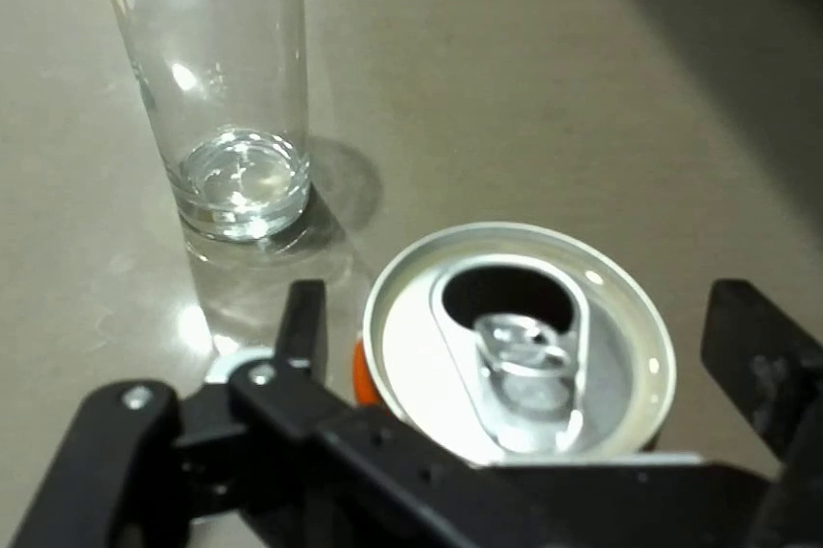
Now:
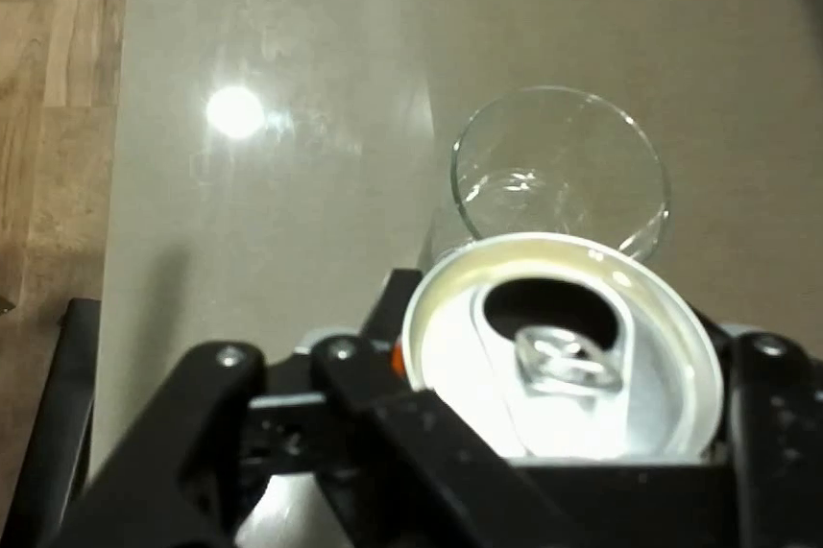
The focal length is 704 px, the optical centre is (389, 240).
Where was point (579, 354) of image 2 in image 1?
moved
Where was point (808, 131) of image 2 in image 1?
[615, 39]
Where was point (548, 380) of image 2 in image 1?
moved
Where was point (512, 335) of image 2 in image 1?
moved
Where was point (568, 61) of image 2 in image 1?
[369, 14]
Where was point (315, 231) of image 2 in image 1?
[90, 144]
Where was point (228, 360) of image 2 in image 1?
on the gripper
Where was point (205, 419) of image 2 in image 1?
on the gripper
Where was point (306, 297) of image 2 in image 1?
[69, 194]
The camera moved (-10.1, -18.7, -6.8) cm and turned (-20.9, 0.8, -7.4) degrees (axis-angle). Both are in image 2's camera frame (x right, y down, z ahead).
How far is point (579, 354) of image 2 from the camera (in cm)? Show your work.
Same point in image 1: it moved, so can't triangulate
Depth ≈ 14.7 cm
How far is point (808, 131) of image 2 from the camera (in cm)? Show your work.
Same point in image 1: (615, 39)
Lens distortion: small
Corrected for the turn = (615, 39) rotated by (20.9, -0.8, 7.4) degrees = (693, -245)
Parallax in y = -245 - 131 = -376 px
Pixels from centre = -245 - 240 = -485 px
Depth = (focal length · move down - pixels from centre · move ahead) / parallax = (704 · (-18.7) - (-485) · (-6.8)) / (-376) = (-13164.8 - 3298) / (-376) = -16462.8 / (-376) = 43.8 cm
